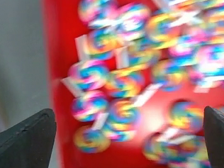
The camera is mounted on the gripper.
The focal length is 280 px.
- the spot at pixel (103,143) / the spot at pixel (158,149) distance (centimeters): 5
- the spot at pixel (52,30) depth value (centimeters): 20
- the spot at pixel (94,13) depth (centimeters): 21
